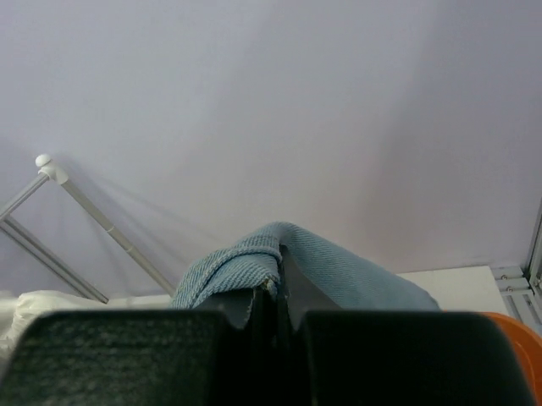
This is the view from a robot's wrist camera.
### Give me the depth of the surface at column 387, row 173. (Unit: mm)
611 millimeters

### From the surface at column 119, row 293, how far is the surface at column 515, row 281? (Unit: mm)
1077 millimeters

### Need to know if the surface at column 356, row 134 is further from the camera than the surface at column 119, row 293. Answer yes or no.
no

